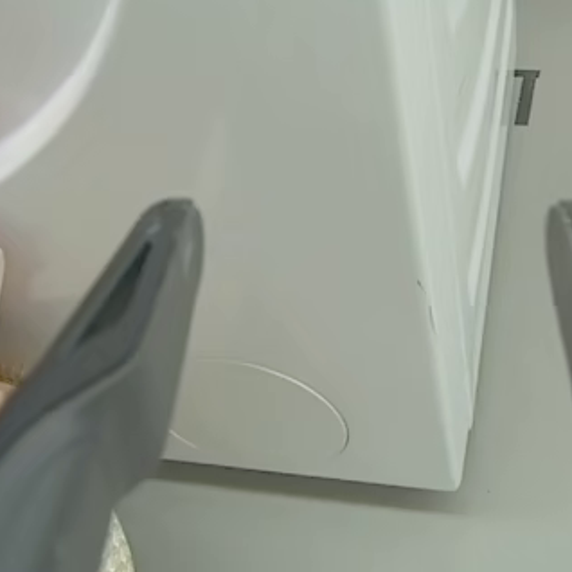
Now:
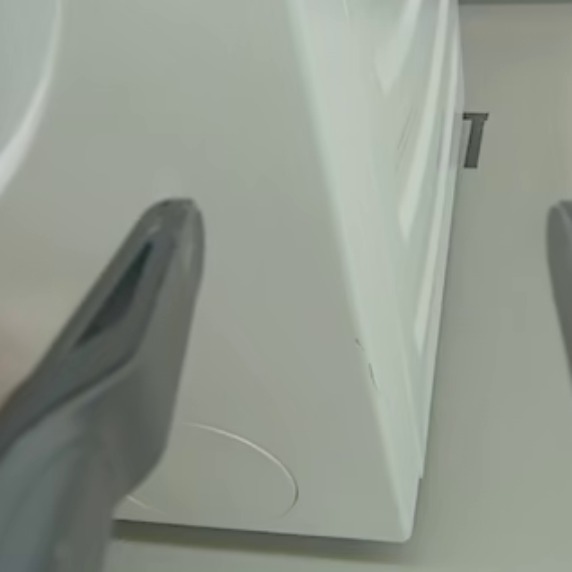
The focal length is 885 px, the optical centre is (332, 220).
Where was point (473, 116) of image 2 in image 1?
[525, 73]
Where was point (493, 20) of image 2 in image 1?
out of view
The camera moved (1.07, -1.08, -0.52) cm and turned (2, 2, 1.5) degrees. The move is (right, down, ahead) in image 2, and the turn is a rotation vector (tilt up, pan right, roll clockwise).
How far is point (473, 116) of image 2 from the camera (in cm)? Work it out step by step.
Same point in image 1: (525, 73)
Lens distortion: small
Without the rotation = (525, 73) rotated by (-2, -2, -1.5) degrees = (488, 101)
Parallax in x = 488 − 473 = 15 px
Pixels from centre = 488 − 332 = 156 px
Depth = (focal length × move right − pixels from centre × move ahead) / parallax = (885 × 1.07 − 156 × (-0.52)) / 15 = (946.95 − (-81.12)) / 15 = 1028.07 / 15 = 68.5 cm
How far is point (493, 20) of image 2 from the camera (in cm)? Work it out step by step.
Same point in image 1: out of view, so can't triangulate
Depth by eye ≈ 81.4 cm
